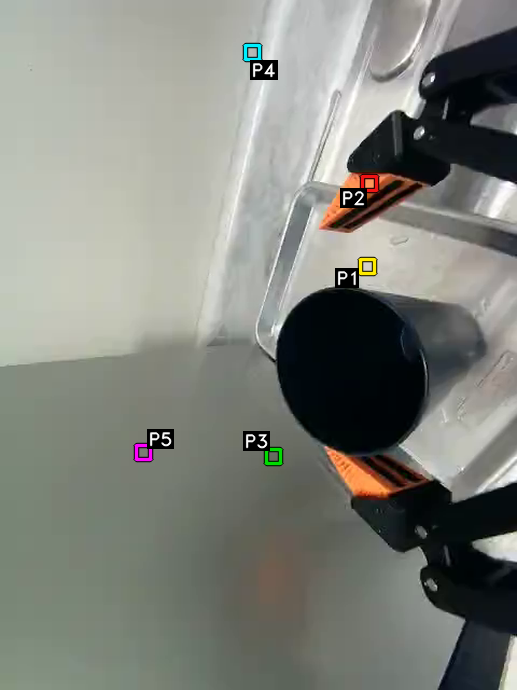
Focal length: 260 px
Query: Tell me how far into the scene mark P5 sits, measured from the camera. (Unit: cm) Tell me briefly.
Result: Somewhere near 20.0 cm.
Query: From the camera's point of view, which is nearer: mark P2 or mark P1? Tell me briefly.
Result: The nearer one is mark P2.
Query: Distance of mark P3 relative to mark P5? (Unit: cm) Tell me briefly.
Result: That's roughly 11.3 cm.
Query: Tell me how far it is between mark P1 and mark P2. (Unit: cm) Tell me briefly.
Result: I get 18.0 cm.
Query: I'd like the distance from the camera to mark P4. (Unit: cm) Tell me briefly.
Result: Roughly 27.4 cm from the viewpoint.
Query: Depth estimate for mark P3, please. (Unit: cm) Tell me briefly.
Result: Its depth is about 24.3 cm.
